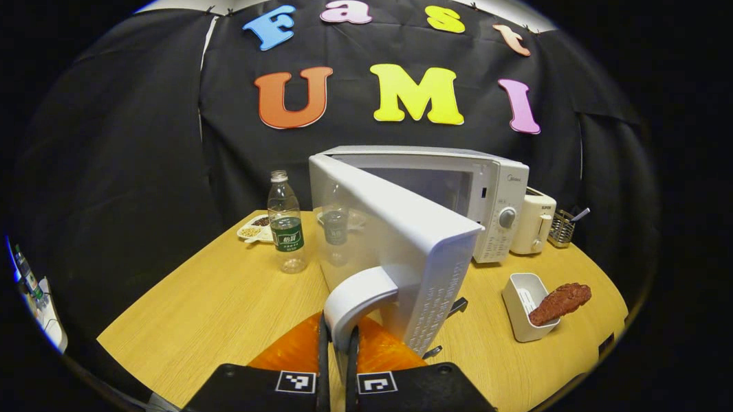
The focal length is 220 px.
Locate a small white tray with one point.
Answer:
[519,294]

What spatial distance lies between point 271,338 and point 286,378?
0.238m

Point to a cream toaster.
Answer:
(536, 222)

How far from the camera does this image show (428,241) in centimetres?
8.7

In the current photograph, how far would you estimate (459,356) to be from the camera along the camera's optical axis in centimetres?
20.4

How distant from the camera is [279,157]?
734 millimetres

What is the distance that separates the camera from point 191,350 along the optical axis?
0.162m

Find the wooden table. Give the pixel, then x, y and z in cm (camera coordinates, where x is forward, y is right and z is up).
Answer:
(213, 301), at (27.1, -25.6, -18.2)

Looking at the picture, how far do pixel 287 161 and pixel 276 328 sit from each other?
64.4 centimetres

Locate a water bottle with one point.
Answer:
(285, 222)

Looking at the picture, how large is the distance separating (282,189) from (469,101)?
783 mm

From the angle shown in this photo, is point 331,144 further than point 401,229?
Yes

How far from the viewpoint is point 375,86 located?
69.8 centimetres

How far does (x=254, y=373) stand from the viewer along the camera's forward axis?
5.2cm

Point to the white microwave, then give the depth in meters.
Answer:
(488,191), 0.366 meters

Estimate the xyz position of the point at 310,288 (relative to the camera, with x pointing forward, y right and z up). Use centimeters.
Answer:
(34.7, -9.5, -16.1)

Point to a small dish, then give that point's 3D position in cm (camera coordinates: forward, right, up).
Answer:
(251, 231), at (52.4, -30.6, -7.5)

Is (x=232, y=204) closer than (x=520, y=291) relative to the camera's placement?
No

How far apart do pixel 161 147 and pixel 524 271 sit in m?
1.149

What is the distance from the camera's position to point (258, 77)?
644 millimetres

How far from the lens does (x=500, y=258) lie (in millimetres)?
398

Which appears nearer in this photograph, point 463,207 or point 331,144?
point 463,207

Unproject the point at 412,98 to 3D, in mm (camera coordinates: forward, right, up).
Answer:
(711, 181, 451)
